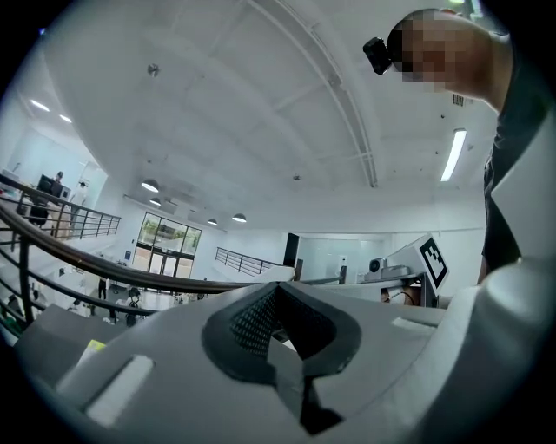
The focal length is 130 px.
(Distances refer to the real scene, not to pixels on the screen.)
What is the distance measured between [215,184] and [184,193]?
2467 mm

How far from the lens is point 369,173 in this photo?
275.6cm

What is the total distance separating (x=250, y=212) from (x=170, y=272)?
19.463ft

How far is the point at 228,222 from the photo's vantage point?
7.334 meters

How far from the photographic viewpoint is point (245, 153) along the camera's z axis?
332.0 centimetres

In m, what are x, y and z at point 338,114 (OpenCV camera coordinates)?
(1.059, -1.859, 1.846)

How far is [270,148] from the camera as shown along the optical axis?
3.047 m

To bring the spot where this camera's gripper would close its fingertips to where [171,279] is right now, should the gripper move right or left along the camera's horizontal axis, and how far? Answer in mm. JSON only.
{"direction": "left", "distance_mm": 633}

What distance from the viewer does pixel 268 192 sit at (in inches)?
204.79

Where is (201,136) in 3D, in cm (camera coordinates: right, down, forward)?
(-202.5, -217.0, 280.5)

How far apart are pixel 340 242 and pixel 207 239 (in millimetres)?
6946

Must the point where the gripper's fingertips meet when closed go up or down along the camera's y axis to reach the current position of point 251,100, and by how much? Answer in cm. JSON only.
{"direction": "up", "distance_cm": 221.2}

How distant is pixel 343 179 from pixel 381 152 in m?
1.522

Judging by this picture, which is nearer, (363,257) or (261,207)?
(363,257)

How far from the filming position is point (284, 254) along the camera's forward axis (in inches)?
207.42

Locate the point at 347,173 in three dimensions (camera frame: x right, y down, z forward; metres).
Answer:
(1.901, -1.291, 3.299)

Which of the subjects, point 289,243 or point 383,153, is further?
point 289,243

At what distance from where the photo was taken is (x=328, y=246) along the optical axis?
5611 millimetres

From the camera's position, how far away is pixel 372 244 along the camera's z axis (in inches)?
176.76

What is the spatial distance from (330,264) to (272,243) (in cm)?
270.7

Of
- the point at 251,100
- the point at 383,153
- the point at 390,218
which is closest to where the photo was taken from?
the point at 251,100

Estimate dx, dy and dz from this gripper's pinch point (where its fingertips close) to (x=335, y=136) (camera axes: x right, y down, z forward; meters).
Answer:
(1.166, -1.760, 2.204)

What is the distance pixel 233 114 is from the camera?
2196 mm

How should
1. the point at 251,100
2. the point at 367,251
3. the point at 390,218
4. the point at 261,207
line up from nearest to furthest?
the point at 251,100 < the point at 390,218 < the point at 367,251 < the point at 261,207

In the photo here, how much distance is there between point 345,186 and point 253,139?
300.2cm

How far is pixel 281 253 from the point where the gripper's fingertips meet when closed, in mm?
5350

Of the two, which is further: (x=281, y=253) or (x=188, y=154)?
(x=281, y=253)
